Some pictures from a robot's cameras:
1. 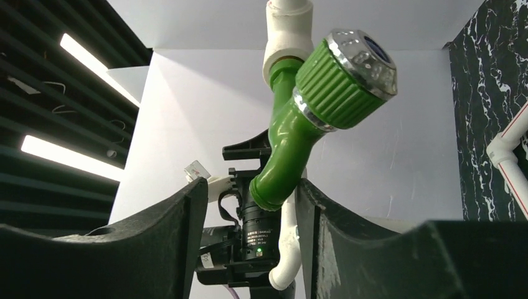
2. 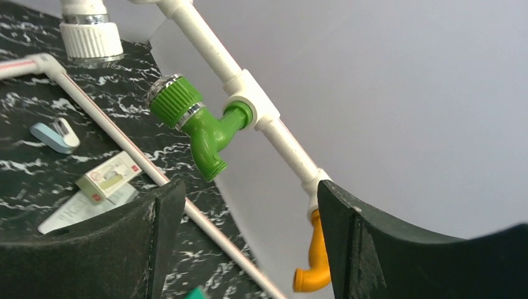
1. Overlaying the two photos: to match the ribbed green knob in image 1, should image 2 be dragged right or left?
Right
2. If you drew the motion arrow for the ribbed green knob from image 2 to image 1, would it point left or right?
Right
